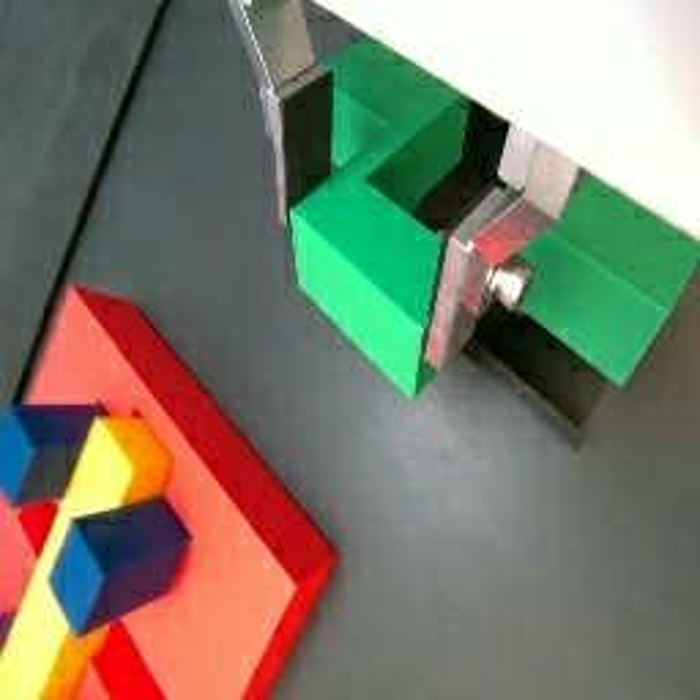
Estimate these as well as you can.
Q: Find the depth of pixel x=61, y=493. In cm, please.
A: 25.0cm
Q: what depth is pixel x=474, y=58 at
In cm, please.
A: 7.0cm
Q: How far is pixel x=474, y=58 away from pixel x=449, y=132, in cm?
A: 15.3cm
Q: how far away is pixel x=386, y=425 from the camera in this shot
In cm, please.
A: 25.8cm
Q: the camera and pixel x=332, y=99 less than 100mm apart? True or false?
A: false
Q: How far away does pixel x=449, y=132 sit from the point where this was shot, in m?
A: 0.212m
